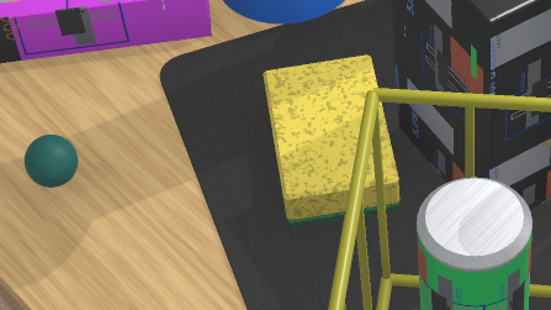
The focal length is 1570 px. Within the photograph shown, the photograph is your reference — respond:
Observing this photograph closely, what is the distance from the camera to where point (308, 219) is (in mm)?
887

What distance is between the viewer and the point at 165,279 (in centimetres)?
88.0

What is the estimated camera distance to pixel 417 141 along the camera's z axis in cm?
91.4

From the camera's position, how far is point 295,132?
2.952 ft

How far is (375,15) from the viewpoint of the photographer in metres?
0.995

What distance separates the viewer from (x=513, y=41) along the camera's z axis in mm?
769

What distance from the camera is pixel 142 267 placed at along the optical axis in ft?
2.911
